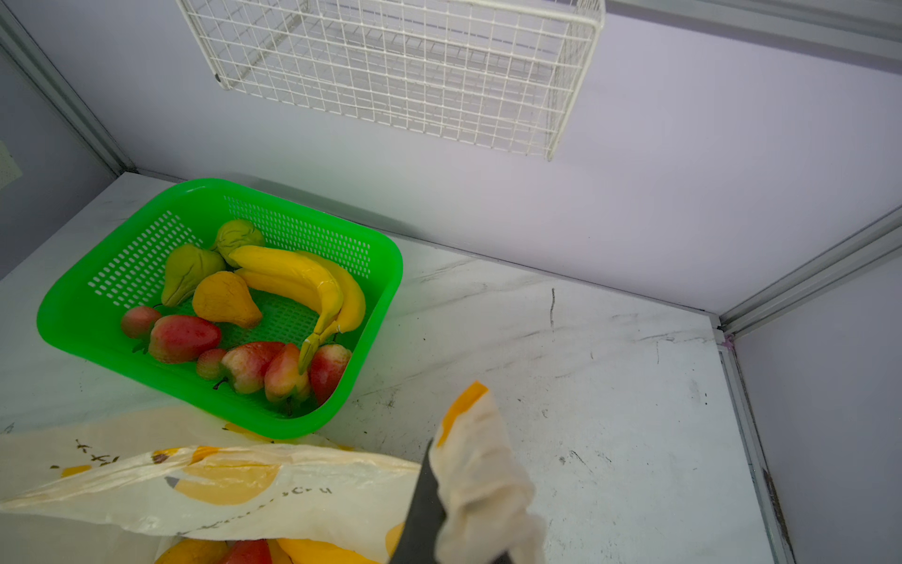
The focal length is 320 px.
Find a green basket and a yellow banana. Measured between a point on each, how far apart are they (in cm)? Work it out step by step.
Green basket: pixel (114, 280), depth ≈ 41.4 cm
Yellow banana: pixel (349, 320), depth ≈ 42.1 cm
Gap across the image ≈ 31.1 cm
Depth gap = 42.1 - 41.4 = 0.7 cm
Total distance = √(gap across the image² + depth gap²) = √(31.1² + 0.7²) = 31.1 cm
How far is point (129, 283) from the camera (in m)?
0.43
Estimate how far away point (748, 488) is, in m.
0.41
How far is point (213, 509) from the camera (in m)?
0.17
